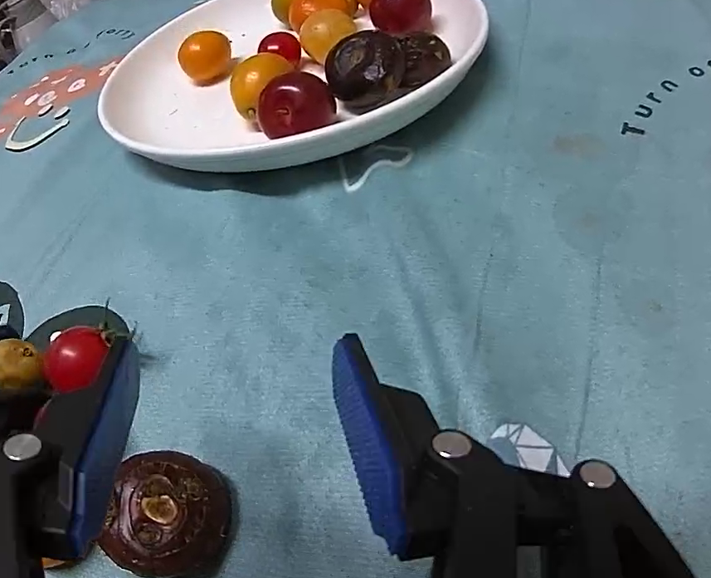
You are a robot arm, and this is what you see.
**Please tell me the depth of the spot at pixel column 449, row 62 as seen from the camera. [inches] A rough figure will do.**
10

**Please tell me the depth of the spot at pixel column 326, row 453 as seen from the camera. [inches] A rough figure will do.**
6

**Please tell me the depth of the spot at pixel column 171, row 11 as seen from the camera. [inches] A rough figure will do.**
17

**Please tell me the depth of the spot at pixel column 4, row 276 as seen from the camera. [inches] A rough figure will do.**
10

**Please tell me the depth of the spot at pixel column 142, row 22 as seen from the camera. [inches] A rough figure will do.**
17

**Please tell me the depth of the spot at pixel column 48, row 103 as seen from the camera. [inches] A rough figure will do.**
14

